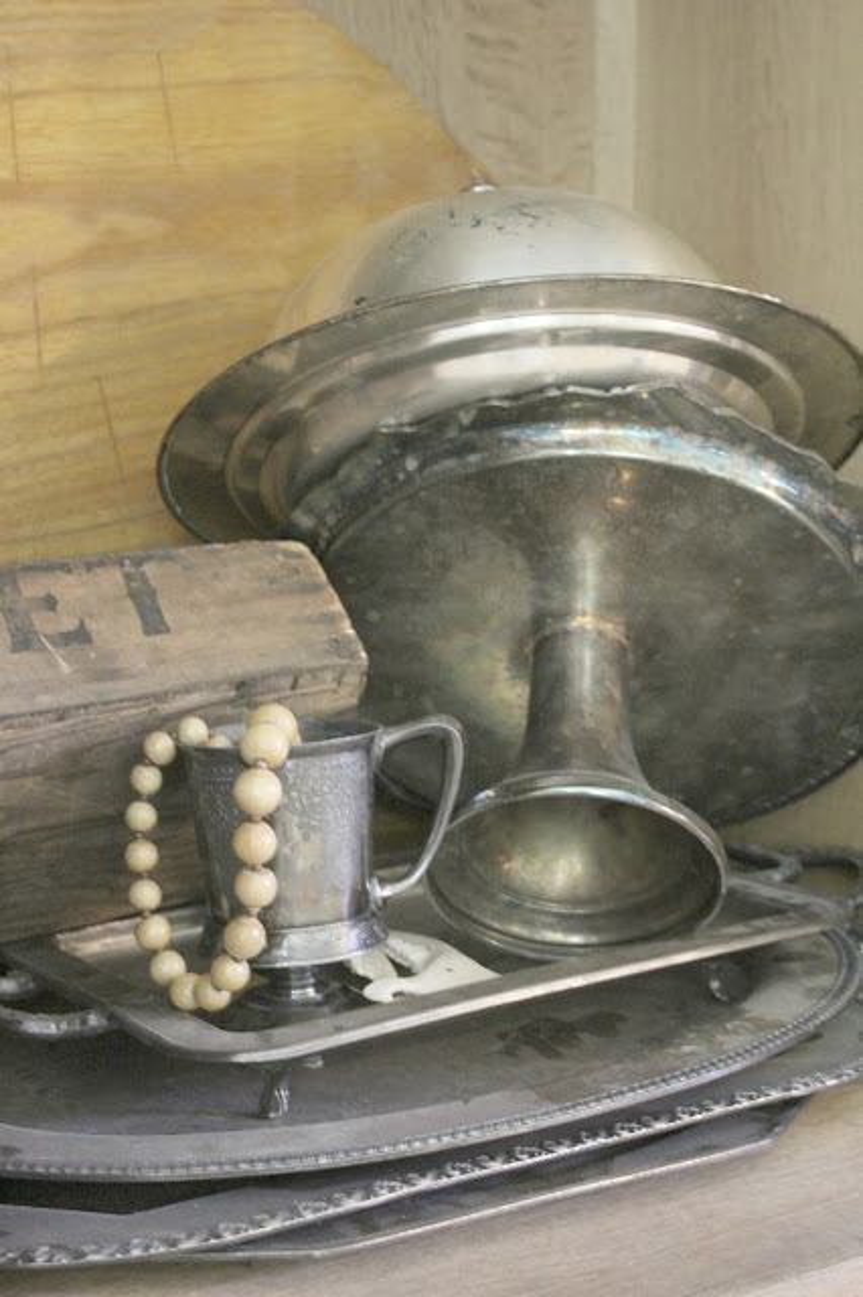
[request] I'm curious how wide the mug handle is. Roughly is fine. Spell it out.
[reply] four centimetres
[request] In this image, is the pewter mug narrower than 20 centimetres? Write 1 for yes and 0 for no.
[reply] 1
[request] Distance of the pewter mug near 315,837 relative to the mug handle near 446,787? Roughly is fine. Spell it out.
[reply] eight centimetres
